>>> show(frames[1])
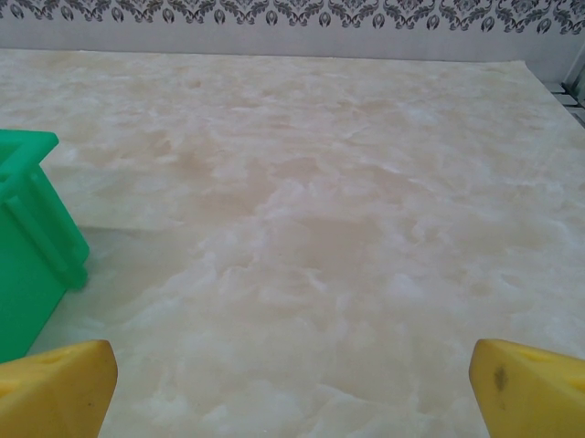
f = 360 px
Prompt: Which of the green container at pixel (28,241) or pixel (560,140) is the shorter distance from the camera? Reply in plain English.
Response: Of pixel (560,140) and the green container at pixel (28,241), the one nearer the lens is the green container at pixel (28,241).

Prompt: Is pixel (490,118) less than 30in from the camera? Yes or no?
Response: yes

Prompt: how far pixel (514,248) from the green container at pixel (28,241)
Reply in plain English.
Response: In the real scene, pixel (514,248) and the green container at pixel (28,241) are separated by 10.4in, point to point.

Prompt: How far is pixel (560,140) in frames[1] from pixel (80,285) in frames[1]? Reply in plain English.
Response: Between pixel (560,140) in frames[1] and pixel (80,285) in frames[1], the distance is 15.0in.

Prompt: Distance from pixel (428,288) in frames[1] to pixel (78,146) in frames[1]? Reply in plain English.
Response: Measured in 3D, the distance from pixel (78,146) in frames[1] to pixel (428,288) in frames[1] is 11.5in.

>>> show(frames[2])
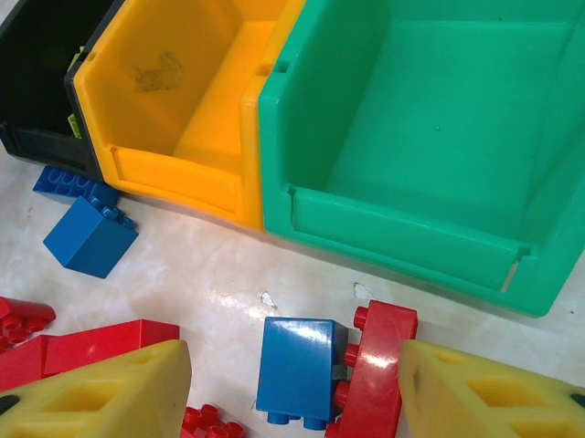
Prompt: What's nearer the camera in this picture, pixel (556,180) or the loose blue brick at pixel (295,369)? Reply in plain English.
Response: In this photo, of pixel (556,180) and the loose blue brick at pixel (295,369), the one closer to the camera is pixel (556,180).

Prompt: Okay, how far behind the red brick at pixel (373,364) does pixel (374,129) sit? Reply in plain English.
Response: Behind the red brick at pixel (373,364), at a greater camera distance, sits pixel (374,129), by 2.7in.

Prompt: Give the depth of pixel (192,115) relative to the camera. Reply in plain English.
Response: The range from the camera to pixel (192,115) is 10.4in.

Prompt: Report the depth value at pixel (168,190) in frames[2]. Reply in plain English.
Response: From where the picture was taken, pixel (168,190) in frames[2] is about 8.0in away.

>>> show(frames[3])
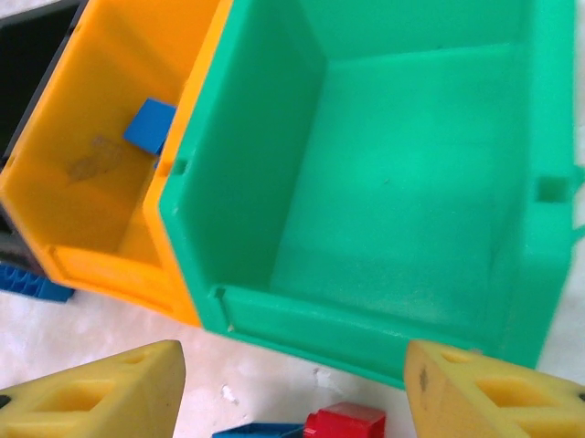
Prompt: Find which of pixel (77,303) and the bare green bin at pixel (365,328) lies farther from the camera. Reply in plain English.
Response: Ranking pixel (77,303) and the bare green bin at pixel (365,328) by depth, the farther comes out as pixel (77,303).

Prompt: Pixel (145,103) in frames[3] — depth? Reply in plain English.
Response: The depth at pixel (145,103) in frames[3] is 9.3in.

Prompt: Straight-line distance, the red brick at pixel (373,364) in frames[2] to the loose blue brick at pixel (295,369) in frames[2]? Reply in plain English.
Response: A straight line from the red brick at pixel (373,364) in frames[2] to the loose blue brick at pixel (295,369) in frames[2] would be 1.3in long.

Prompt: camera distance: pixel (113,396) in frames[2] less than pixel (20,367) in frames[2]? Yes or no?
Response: yes

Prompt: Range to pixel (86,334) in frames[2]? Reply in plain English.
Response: Seen from the camera, pixel (86,334) in frames[2] lies at a depth of 7.5in.

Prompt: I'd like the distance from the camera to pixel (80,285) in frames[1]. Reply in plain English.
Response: Pixel (80,285) in frames[1] is at a depth of 7.7in.

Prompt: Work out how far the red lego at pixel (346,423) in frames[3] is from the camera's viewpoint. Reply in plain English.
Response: Judging by eye, the red lego at pixel (346,423) in frames[3] is 4.9in from the camera.

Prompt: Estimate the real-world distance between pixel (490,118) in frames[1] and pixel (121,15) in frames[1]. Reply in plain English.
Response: Measured point to point, pixel (490,118) in frames[1] and pixel (121,15) in frames[1] are 16.3in apart.

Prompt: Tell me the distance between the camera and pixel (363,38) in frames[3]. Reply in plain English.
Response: Pixel (363,38) in frames[3] appears at a camera distance of 7.8in.

